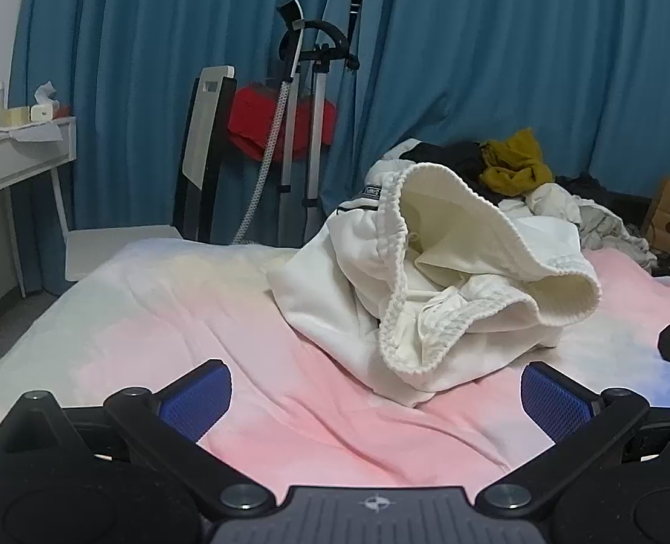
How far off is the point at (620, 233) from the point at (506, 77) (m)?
0.7 m

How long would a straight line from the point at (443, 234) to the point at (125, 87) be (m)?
1.5 m

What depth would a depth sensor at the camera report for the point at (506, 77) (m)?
1.5 m

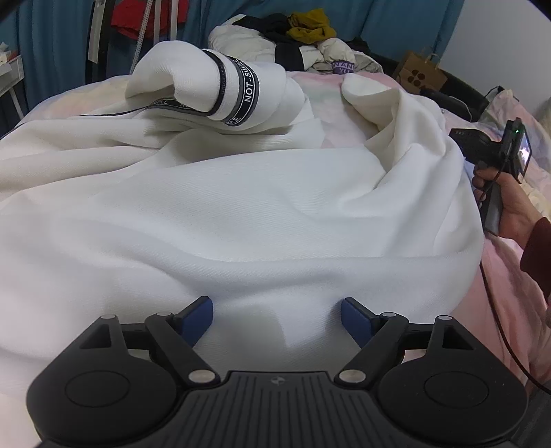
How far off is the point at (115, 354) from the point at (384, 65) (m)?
1.9 m

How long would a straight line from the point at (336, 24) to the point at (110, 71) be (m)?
1.3 m

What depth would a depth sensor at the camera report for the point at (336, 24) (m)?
1.1 m

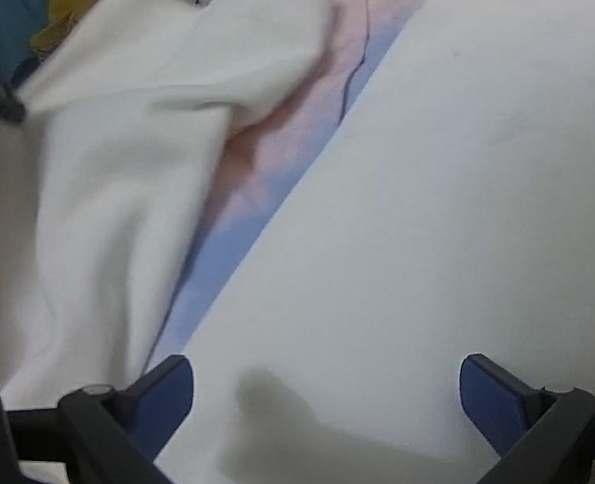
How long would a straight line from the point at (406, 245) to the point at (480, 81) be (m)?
0.1 m

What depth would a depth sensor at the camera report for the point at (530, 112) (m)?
0.2 m

